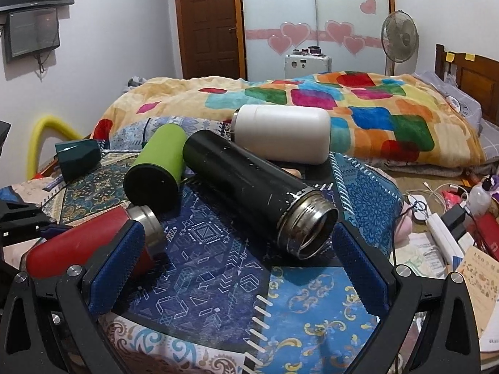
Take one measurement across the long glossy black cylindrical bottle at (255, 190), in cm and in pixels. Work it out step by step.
Physical size ≈ 5.4 cm
Opposite edges: (241, 215), (272, 164)
Size in pixels = sqrt((272 - 241)^2 + (215 - 164)^2) = 60 px
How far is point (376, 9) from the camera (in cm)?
143.6
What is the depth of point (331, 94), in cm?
76.4
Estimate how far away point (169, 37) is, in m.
2.466
